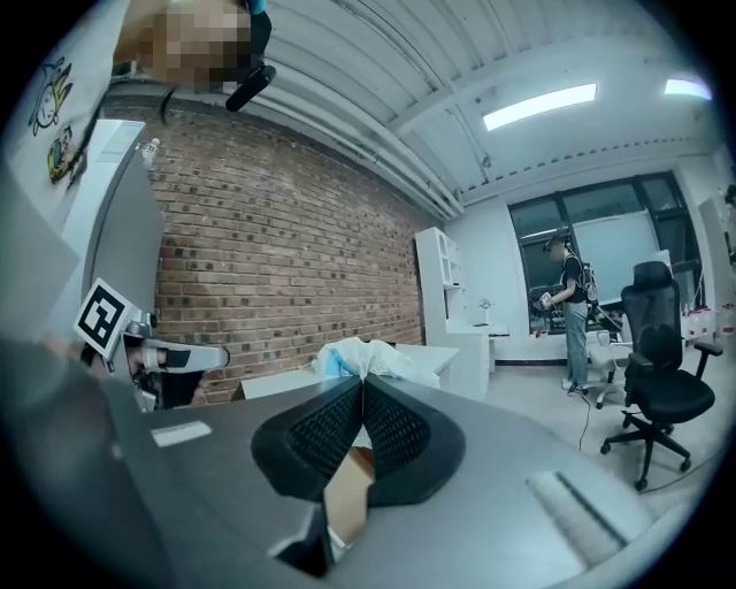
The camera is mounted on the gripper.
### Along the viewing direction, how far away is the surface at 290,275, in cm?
97.5

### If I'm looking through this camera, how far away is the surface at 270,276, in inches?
35.3

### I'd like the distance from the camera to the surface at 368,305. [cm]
138.1

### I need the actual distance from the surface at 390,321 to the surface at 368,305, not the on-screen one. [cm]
30.3

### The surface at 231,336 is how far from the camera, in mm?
720

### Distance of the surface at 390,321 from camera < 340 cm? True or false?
true

